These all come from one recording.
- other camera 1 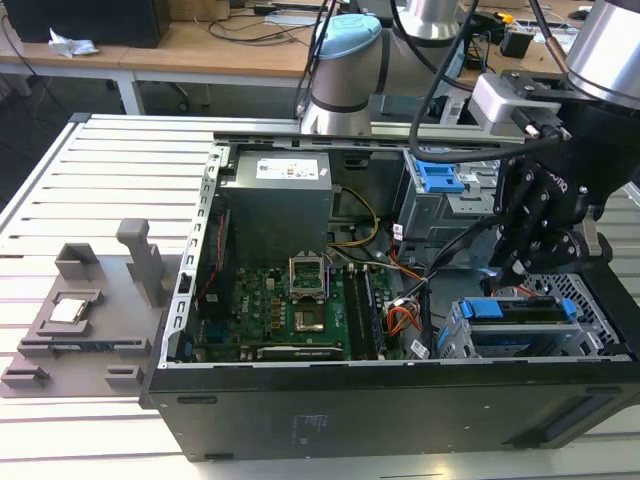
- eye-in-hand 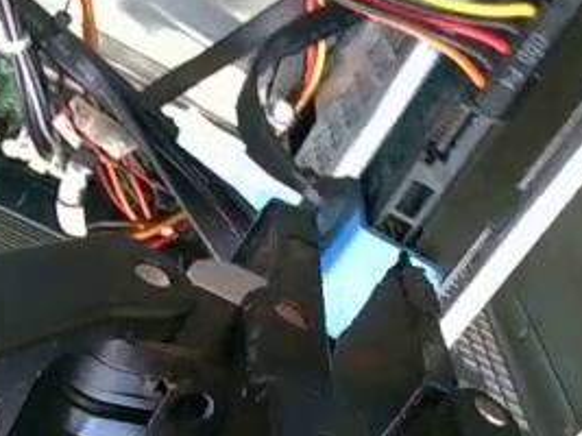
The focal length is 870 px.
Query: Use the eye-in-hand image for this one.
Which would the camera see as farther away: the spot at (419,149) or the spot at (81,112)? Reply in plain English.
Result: The spot at (81,112), by depth.
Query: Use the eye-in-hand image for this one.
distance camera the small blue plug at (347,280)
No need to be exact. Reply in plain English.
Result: It's roughly 0.19 m from the lens.
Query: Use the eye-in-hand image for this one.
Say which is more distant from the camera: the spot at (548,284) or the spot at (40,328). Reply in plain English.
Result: The spot at (548,284), it's more distant.
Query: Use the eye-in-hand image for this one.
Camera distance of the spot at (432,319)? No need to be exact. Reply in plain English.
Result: 0.14 m or so.
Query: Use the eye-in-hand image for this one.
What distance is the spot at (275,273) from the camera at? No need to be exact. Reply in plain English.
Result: About 0.13 m from the camera.
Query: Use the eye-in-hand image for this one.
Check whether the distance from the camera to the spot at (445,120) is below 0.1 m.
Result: no
